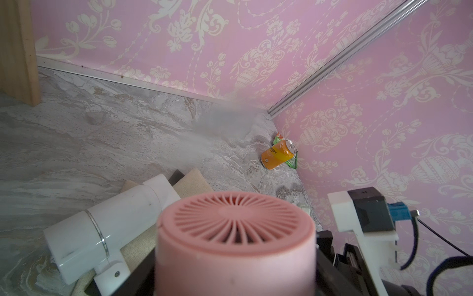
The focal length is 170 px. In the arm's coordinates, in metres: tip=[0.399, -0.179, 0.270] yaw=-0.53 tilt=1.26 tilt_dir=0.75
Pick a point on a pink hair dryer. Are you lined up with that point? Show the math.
Pink hair dryer: at (232, 230)
Spot straight below the gripper: (234, 239)
Gap right in the picture ≈ -0.021 m
Gap up in the picture ≈ -0.003 m
Picture right, in the arm's axes = (cos(yaw), sin(yaw)) = (cos(-0.53), sin(-0.53)) = (0.863, -0.506)
Picture up, in the arm's axes = (-sin(yaw), cos(yaw)) = (0.506, 0.863)
Move = gap right × picture right + gap up × picture up = -0.021 × (0.863, -0.506) + (-0.003) × (0.506, 0.863) = (-0.020, 0.008) m
New position = tip + move = (0.399, -0.179) + (-0.020, 0.008) = (0.379, -0.171) m
Length of the move = √((-0.020)² + 0.008²) = 0.022 m
Lined up (within 0.02 m)? 0.022 ≥ 0.02, so no
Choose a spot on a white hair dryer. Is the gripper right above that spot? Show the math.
White hair dryer: at (86, 239)
Spot straight below the gripper: (234, 239)
Gap right in the picture ≈ -0.061 m
Gap up in the picture ≈ 0.021 m
Picture right, in the arm's axes = (cos(yaw), sin(yaw)) = (cos(-0.53), sin(-0.53)) = (0.863, -0.506)
Picture up, in the arm's axes = (-sin(yaw), cos(yaw)) = (0.506, 0.863)
Move = gap right × picture right + gap up × picture up = -0.061 × (0.863, -0.506) + 0.021 × (0.506, 0.863) = (-0.042, 0.049) m
New position = tip + move = (0.399, -0.179) + (-0.042, 0.049) = (0.357, -0.130) m
Length of the move = √((-0.042)² + 0.049²) = 0.065 m
Lined up (within 0.02 m)? 0.065 ≥ 0.02, so no
